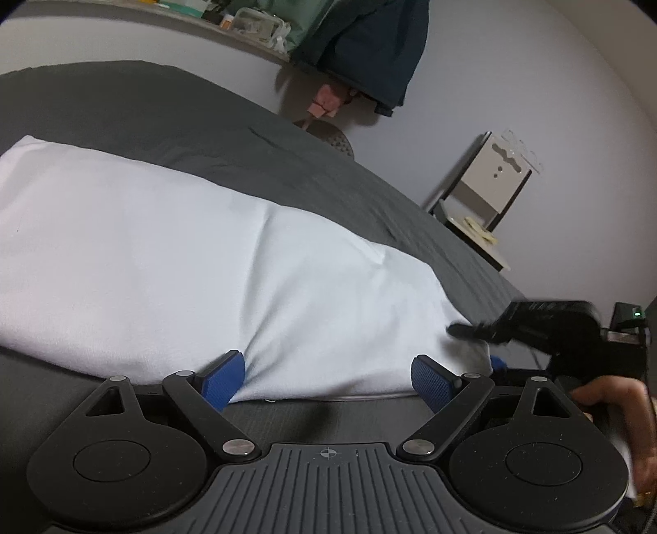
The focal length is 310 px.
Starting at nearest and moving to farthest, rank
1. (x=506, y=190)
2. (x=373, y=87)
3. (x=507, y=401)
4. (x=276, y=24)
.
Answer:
1. (x=507, y=401)
2. (x=276, y=24)
3. (x=373, y=87)
4. (x=506, y=190)

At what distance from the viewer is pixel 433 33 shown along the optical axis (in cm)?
116.9

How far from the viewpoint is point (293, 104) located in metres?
1.471

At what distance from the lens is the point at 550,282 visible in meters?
1.573

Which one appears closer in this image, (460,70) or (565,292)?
(460,70)

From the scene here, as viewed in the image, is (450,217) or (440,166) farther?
(440,166)

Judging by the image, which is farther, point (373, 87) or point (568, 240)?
point (568, 240)

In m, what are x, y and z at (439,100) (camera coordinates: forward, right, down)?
(1.372, 0.615, -0.989)

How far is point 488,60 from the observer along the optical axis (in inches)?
46.05

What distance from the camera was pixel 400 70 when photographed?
112.9 centimetres

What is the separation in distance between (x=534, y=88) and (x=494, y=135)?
0.443m

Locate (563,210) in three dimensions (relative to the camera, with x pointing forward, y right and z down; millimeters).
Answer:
(1392, 1440, -426)

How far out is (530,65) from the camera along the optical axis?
110.0 centimetres

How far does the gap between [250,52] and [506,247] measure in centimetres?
170.0

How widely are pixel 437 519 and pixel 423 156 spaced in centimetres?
175.3

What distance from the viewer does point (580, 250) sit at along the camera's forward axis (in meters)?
1.435

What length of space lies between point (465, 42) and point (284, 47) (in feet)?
3.256

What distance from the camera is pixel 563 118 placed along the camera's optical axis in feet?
3.869

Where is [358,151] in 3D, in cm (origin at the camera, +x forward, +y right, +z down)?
(163.8, 18.0, -74.5)

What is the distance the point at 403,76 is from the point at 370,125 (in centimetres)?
40.5

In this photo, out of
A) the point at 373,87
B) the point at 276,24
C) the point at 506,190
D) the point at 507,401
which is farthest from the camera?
the point at 506,190

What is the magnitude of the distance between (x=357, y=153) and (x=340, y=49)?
0.670 metres

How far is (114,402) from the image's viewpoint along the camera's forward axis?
0.073 m
